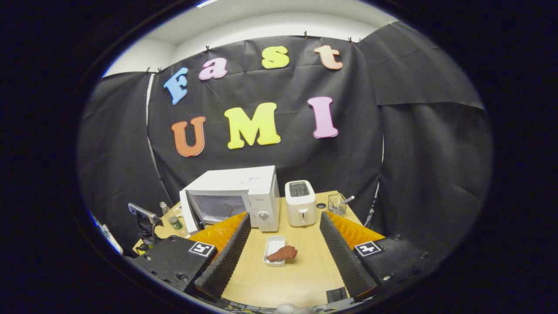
| the small white tray seen at (273, 245) depth from viewpoint | 43.7 cm |
| the white toaster seen at (301, 203) range from camera | 51.9 cm |
| the point at (370, 208) depth (from camera) | 95.3 cm |
| camera-to-point at (197, 137) distance | 86.5 cm |
| spatial distance the white toaster seen at (301, 203) to the small white tray seen at (273, 245) | 21.9 cm |
